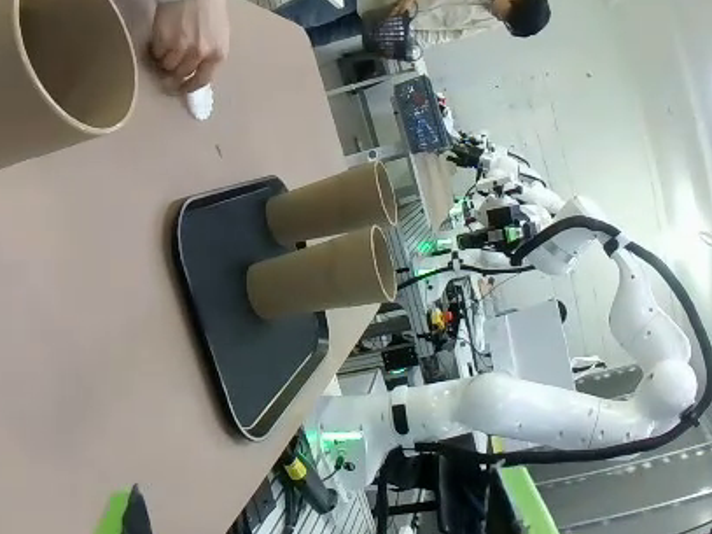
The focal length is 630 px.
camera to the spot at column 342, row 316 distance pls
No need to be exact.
About 103 centimeters from the camera.

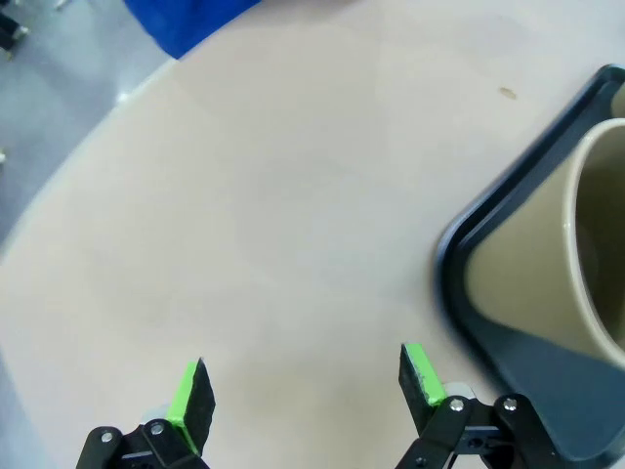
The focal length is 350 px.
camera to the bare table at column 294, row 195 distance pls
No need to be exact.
About 26 centimeters from the camera.

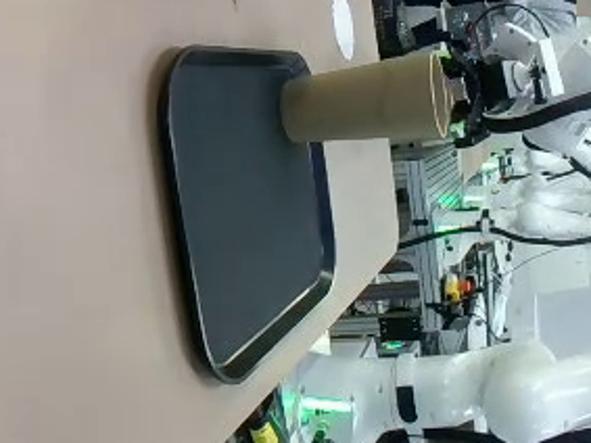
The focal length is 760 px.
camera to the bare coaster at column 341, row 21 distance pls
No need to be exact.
About 98 centimeters from the camera.

